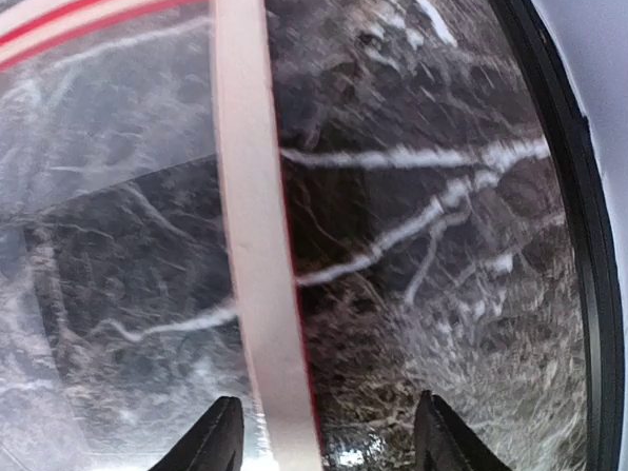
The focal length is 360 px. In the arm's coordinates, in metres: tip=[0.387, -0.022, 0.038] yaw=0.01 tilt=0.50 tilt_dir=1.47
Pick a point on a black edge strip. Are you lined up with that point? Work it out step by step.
Black edge strip: pixel (565, 124)
Where the gripper would land: (324, 381)
Gap right in the image ≈ 0.116 m
Gap up in the image ≈ 0.104 m
Image right, in the arm's axes = (cos(yaw), sin(yaw)) = (cos(0.01), sin(0.01)) = (1.000, 0.010)
Image up, in the arm's axes = (-sin(yaw), cos(yaw)) = (-0.010, 1.000)
Move = gap right × image right + gap up × image up = 0.116 × (1.000, 0.010) + 0.104 × (-0.010, 1.000) = (0.115, 0.105) m
New position = tip + move = (0.387, -0.022) + (0.115, 0.105) = (0.502, 0.083) m
Distance to move = √(0.115² + 0.105²) = 0.156 m
Lined up (within 0.02 m)? 0.156 ≥ 0.02, so no
